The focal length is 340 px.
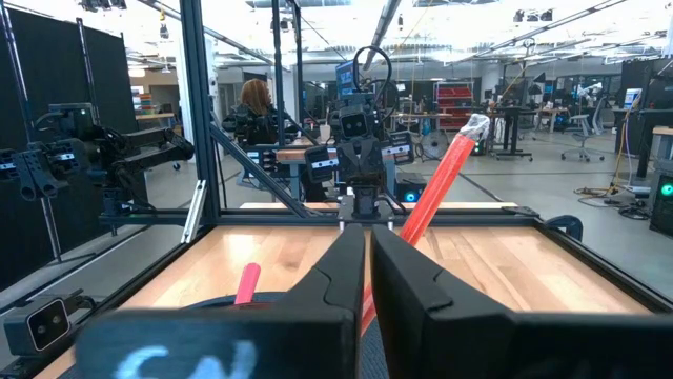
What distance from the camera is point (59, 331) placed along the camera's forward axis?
40.3 cm

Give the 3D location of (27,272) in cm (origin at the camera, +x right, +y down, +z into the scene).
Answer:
(-200.8, 54.3, 219.8)

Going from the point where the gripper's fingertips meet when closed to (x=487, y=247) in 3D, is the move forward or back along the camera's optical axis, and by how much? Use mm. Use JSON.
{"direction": "forward", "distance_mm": 544}

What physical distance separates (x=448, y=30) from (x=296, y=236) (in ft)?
14.454

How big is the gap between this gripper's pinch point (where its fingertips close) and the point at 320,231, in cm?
67.5

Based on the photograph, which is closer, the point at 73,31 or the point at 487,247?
the point at 487,247

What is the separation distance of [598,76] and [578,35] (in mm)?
619

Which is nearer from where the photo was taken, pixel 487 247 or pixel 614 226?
pixel 487 247

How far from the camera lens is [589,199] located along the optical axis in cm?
339.4

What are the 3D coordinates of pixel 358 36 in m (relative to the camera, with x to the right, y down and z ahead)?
(0.285, -1.898, 4.216)

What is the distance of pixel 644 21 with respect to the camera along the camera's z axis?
407.7 centimetres

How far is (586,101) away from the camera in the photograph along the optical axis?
4458 millimetres

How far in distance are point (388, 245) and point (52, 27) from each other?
2.974 metres

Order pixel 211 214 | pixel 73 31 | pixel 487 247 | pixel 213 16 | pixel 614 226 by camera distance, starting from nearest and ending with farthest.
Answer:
pixel 487 247
pixel 211 214
pixel 73 31
pixel 614 226
pixel 213 16

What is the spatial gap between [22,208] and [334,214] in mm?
2413

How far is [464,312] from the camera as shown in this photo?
5.7 cm

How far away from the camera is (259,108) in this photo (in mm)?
2782

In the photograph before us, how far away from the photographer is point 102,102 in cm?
255.1

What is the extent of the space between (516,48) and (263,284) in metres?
5.016

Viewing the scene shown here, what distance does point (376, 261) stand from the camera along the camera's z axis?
9.4cm

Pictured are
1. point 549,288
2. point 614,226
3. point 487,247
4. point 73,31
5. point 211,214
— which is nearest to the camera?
point 549,288

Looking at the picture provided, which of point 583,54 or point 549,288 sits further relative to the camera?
point 583,54

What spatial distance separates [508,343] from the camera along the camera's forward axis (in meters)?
0.038

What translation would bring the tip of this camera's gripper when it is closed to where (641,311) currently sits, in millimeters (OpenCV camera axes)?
(396, 143, 337)

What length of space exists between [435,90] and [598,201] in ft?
7.161

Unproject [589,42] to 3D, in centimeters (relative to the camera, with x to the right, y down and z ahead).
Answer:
(328.8, -188.9, 434.5)

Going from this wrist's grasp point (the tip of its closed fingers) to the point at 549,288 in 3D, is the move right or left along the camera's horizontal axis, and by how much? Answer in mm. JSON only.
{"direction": "right", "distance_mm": 310}
